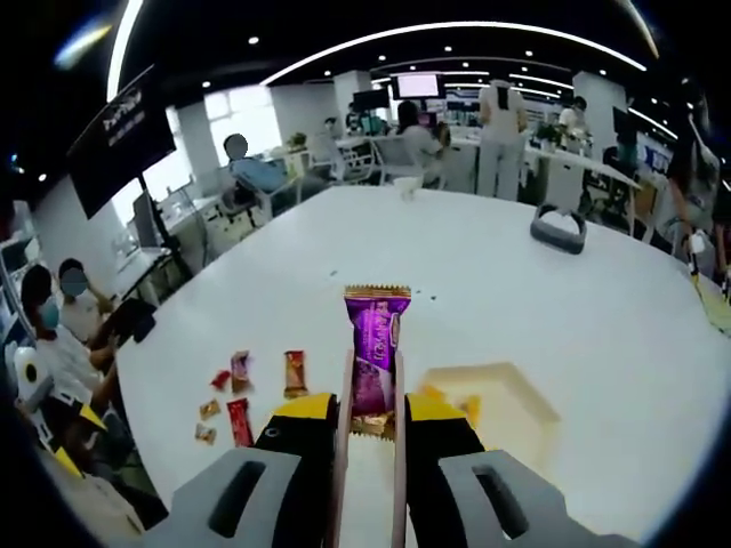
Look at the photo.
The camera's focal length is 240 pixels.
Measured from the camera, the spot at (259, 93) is 143.1 inches away.
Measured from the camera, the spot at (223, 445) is 9.7 inches away.
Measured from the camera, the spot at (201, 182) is 124.6 inches away.
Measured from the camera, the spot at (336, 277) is 20.7 inches away.
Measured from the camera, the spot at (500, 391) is 10.4 inches away.
